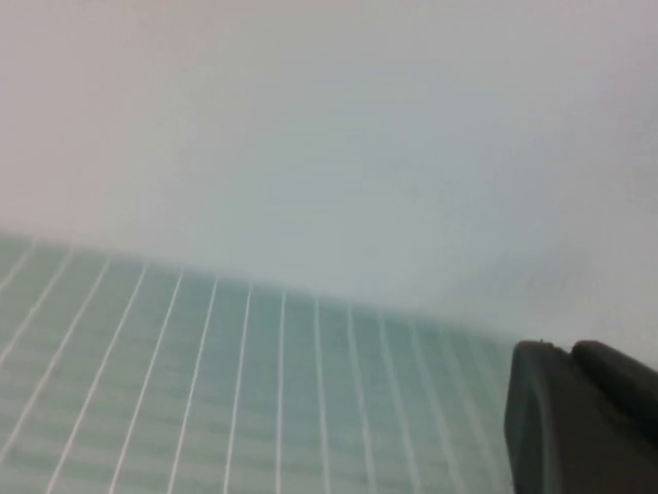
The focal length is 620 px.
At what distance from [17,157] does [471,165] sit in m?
0.459

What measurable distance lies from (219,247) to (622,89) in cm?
44.1

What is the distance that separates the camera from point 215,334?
0.656 m

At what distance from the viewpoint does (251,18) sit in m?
0.560

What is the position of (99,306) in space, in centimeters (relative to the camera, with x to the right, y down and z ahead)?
(-23.3, 5.2, 64.4)

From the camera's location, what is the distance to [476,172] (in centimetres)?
64.9

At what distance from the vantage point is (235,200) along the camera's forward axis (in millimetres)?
659

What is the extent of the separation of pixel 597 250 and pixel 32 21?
2.044ft

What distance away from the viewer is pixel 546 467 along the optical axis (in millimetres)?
73

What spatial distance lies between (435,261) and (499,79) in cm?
21.2

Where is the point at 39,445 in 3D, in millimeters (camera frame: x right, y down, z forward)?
(-223, 148, 490)

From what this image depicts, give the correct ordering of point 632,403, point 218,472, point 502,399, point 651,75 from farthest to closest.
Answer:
point 502,399, point 651,75, point 218,472, point 632,403

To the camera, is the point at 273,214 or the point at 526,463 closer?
the point at 526,463

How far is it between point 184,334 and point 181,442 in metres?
0.141

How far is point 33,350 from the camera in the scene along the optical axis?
571mm

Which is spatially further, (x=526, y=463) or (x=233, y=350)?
(x=233, y=350)

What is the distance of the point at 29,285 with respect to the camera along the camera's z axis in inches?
25.22

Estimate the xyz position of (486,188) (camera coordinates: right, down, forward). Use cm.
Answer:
(17.1, -7.1, 66.0)

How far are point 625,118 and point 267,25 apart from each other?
0.363 metres

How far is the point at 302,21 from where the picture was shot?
1.845ft

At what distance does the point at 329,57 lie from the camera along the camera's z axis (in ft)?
1.904

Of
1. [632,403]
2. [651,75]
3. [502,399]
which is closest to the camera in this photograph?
[632,403]

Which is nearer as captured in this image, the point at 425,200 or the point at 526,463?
the point at 526,463
